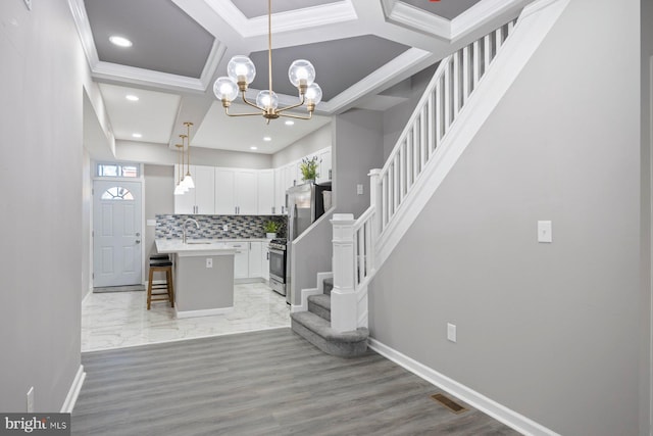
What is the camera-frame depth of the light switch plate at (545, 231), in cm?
216.4
